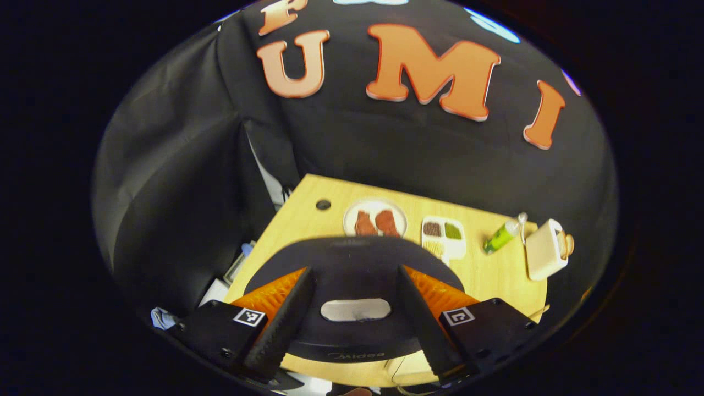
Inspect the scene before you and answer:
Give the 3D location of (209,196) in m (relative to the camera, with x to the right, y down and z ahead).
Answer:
(-0.672, -0.018, 0.620)

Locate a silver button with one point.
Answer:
(356,309)

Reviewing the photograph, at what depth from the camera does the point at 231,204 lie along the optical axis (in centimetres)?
79.4

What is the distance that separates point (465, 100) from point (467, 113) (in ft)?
0.14

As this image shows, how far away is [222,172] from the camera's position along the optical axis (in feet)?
2.19

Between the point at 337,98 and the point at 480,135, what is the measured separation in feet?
1.49

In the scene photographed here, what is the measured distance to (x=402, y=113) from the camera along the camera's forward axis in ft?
1.41

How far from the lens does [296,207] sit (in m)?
0.62

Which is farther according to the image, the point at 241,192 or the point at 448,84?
the point at 241,192

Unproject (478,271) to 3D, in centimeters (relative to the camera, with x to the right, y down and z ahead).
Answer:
(38.6, 25.4, 39.7)

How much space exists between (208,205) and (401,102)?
910 mm

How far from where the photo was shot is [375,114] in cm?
46.3

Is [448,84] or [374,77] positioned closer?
[448,84]

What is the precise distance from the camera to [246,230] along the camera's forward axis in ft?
3.20

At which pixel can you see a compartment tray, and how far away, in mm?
[443,236], 503 mm

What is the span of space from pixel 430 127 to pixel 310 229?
512 millimetres

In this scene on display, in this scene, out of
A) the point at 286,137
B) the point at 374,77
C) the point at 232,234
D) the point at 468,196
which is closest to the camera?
the point at 374,77

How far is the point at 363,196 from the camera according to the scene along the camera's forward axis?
0.66m

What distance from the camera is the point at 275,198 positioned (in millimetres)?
1244
